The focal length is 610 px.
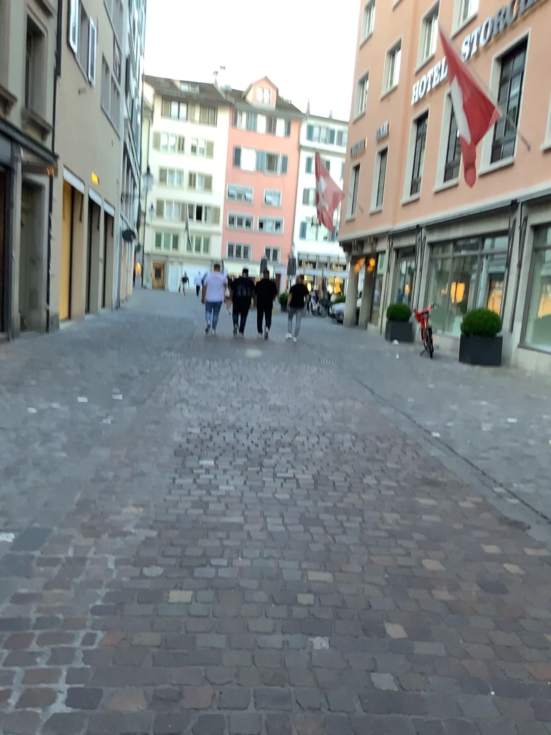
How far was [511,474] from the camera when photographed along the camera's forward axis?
177 inches

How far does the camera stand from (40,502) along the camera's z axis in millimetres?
3371

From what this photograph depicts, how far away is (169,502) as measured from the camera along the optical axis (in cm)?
345

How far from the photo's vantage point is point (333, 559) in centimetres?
282

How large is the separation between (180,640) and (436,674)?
2.83 feet

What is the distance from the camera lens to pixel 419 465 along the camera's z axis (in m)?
4.61

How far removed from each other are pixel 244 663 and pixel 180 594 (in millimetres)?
502

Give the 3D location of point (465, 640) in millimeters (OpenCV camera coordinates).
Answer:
(693, 1021, 2219)

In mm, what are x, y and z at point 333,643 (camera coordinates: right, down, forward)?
(205, 995, 2141)

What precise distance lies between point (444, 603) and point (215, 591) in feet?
3.05

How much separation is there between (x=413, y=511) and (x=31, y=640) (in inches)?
87.8

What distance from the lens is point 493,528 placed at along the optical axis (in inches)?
133

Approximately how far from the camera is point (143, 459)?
167 inches

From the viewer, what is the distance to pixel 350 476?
415cm

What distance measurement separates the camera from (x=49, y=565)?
8.59 ft

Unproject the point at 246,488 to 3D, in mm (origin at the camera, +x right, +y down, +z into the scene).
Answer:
(-170, 792, 3756)
